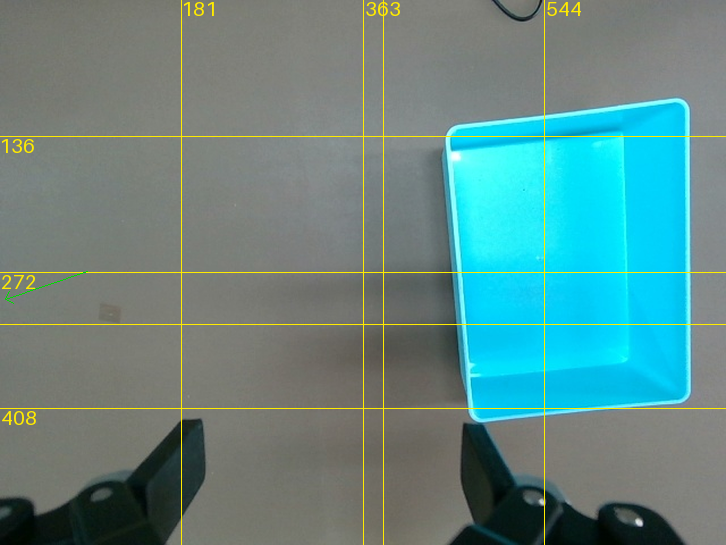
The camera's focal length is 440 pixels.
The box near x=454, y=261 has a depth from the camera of 48 cm.
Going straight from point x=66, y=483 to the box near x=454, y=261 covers 62 cm.
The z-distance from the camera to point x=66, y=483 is 62 cm.
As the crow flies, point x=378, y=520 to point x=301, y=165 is 49 cm.
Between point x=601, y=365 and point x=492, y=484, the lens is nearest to point x=492, y=484.
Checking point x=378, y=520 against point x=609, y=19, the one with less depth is point x=609, y=19.
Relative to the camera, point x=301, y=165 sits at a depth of 55 cm.
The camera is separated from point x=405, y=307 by 57 cm.
